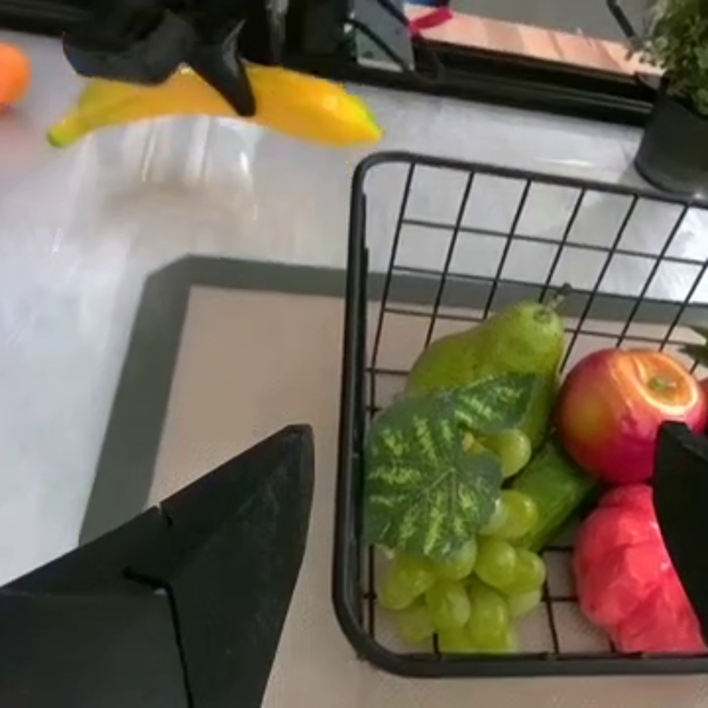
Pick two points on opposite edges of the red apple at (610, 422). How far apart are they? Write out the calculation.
Actual size ≈ 6.4 cm
Endpoints: (573, 456), (677, 363)
Size in the image = √((677 - 573)² + (456 - 363)²) = 140 px
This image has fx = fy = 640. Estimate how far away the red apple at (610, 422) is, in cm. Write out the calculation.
Distance from the camera = focal length · actual size / size in the image = 640 · 6.4 / 140 = 29.3 cm
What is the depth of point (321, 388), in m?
0.35
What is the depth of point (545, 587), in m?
0.31
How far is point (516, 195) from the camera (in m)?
0.51
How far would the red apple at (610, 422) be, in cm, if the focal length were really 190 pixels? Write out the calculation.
Distance from the camera = focal length · actual size / size in the image = 190 · 6.4 / 140 = 8.7 cm
